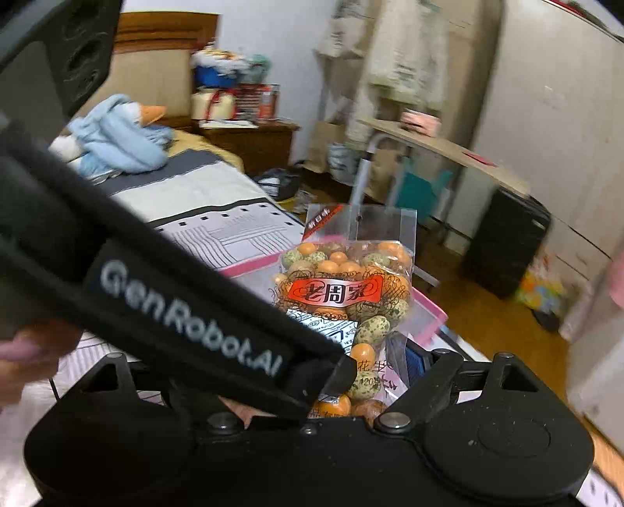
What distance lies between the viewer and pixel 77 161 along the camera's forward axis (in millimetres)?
642

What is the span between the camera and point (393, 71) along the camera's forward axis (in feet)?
3.390

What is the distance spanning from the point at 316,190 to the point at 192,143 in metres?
0.953

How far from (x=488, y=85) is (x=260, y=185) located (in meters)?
1.257

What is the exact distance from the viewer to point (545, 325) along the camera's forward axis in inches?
46.33

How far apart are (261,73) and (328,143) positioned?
601 mm

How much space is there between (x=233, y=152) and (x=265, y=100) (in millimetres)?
299

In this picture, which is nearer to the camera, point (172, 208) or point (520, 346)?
point (172, 208)

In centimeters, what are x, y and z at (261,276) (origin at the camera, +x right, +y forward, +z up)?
(-6.3, 38.3, -0.8)

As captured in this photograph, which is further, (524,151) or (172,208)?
(524,151)

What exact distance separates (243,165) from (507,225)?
1256 mm

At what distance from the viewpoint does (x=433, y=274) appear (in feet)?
4.514

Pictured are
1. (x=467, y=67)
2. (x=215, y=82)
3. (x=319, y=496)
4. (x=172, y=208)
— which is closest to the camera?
(x=319, y=496)

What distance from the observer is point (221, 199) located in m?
0.719

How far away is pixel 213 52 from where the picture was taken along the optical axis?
3.020ft

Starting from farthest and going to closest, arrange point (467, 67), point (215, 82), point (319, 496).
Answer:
1. point (467, 67)
2. point (215, 82)
3. point (319, 496)

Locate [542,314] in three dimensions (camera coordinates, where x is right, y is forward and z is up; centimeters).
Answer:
(131.9, 123.6, -25.2)

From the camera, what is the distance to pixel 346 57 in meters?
1.342

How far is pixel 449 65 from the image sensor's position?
1174 millimetres

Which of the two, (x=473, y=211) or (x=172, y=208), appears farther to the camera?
(x=473, y=211)

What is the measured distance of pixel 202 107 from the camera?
1038 mm

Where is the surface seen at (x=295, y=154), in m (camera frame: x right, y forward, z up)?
(-0.089, 1.805, 0.763)

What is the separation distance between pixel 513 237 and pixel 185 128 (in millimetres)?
1593
